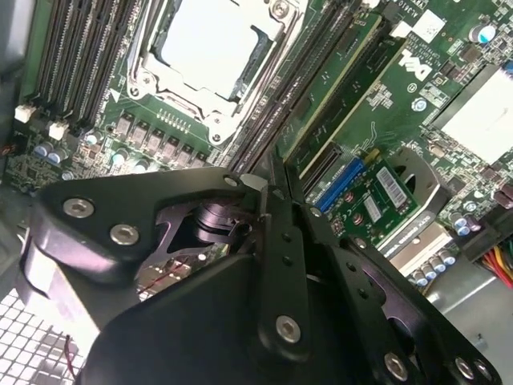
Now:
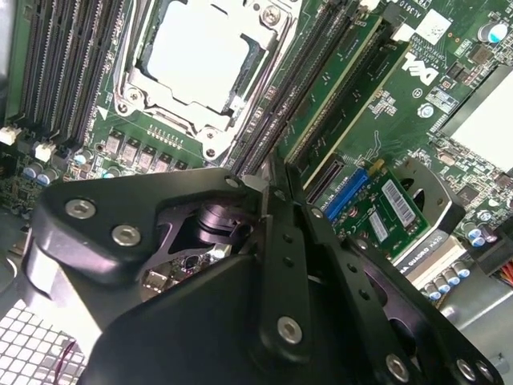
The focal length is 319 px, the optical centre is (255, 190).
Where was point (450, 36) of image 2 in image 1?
[444, 35]
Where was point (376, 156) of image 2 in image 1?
[372, 146]
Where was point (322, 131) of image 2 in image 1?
[323, 120]
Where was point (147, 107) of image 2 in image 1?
[158, 91]
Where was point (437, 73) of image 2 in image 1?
[430, 69]
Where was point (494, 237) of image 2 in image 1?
[479, 226]
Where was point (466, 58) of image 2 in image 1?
[457, 57]
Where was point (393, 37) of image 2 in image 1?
[391, 33]
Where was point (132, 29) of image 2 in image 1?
[148, 16]
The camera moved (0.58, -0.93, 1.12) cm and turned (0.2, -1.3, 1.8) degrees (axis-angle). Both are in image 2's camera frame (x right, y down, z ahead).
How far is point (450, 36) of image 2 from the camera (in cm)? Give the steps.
Same point in image 1: (444, 35)
Lens distortion: small
Corrected for the turn = (444, 35) rotated by (-0.2, 1.3, -1.8) degrees = (449, 28)
Shift in y = 28 − 36 = -8 px, too small to triangulate
Estimated depth ≈ 15.4 cm
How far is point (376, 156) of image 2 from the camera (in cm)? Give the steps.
Same point in image 1: (372, 146)
Lens distortion: small
Corrected for the turn = (372, 146) rotated by (-0.2, 1.3, -1.8) degrees = (379, 143)
Shift in y = 143 − 156 = -13 px
Pixels from centre = 143 − 190 = -47 px
Depth = (focal length × move down − pixels from centre × move ahead) ÷ shift = (319 × (-0.93) − (-47) × 1.12) ÷ (-13) = (-296.67 − (-52.64)) ÷ (-13) = -244.03 ÷ (-13) = 18.8 cm
